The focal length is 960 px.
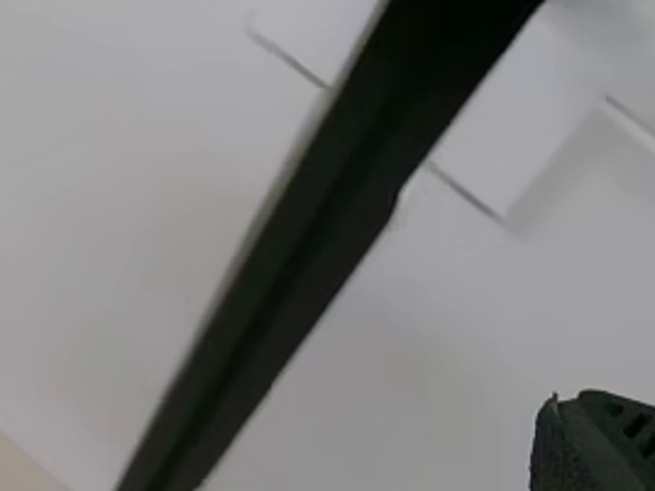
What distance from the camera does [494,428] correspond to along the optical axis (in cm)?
37.1

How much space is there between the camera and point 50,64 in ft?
1.260

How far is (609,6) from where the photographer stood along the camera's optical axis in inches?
10.78

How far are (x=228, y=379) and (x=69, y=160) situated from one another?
0.390 feet

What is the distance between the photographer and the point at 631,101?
0.916 feet

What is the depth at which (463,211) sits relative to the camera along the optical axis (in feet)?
1.063

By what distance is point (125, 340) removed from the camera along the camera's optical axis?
458 mm

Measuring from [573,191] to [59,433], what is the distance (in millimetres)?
349

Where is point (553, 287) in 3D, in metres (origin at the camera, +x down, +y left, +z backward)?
(0.014, -0.075, -0.324)

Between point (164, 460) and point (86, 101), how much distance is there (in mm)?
204

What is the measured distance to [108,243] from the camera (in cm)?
42.5

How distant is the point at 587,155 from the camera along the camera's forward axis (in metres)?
0.293

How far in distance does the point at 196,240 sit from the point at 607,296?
0.166m

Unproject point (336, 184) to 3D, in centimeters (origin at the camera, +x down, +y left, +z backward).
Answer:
(-2.0, -0.3, -33.9)

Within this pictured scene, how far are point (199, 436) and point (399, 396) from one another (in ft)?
0.422

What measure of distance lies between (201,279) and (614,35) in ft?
0.660

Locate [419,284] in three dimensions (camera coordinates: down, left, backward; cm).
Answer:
(1.5, -3.3, -35.1)

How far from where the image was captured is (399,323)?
366 mm
